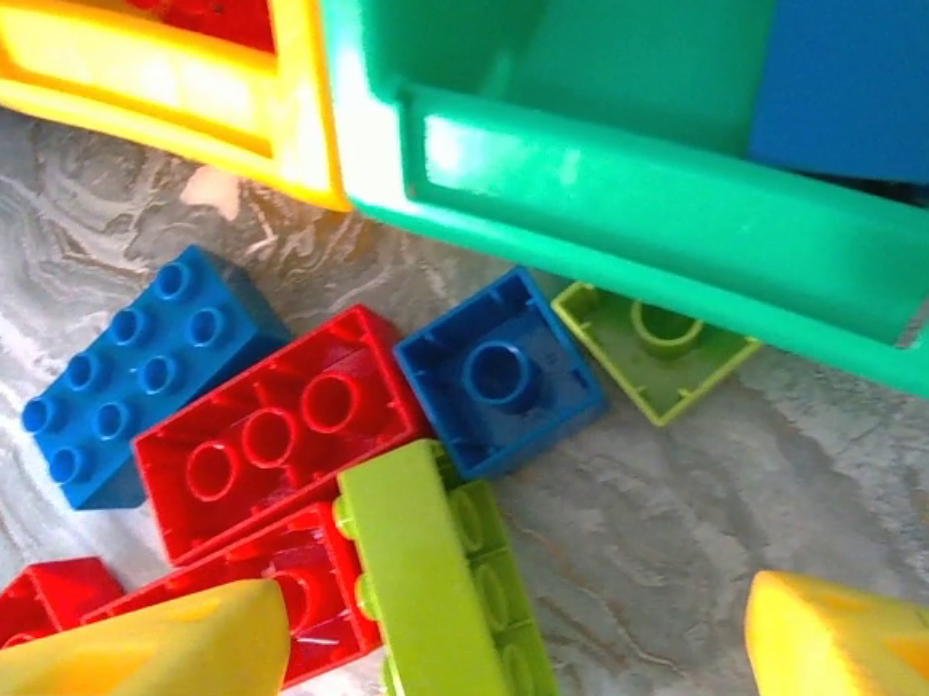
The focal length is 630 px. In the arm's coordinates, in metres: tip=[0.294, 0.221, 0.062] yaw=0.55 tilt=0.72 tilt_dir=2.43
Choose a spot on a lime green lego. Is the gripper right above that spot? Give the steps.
Lime green lego: pixel (467, 669)
Spot straight below the gripper: (570, 578)
Error right in the image ≈ -0.012 m
Error up in the image ≈ -0.012 m
Image right, in the arm's axes = (cos(yaw), sin(yaw)) = (cos(0.55), sin(0.55)) = (0.853, 0.523)
Image up, in the arm's axes = (-sin(yaw), cos(yaw)) = (-0.523, 0.853)
Move = error right * image right + error up * image up = -0.012 * (0.853, 0.523) + (-0.012) * (-0.523, 0.853) = (-0.004, -0.017) m
New position = tip + move = (0.294, 0.221) + (-0.004, -0.017) = (0.290, 0.204) m
Length of the move = sqrt((-0.004)^2 + (-0.017)^2) = 0.017 m
Lined up (within 0.02 m)? 0.017 < 0.02, so yes
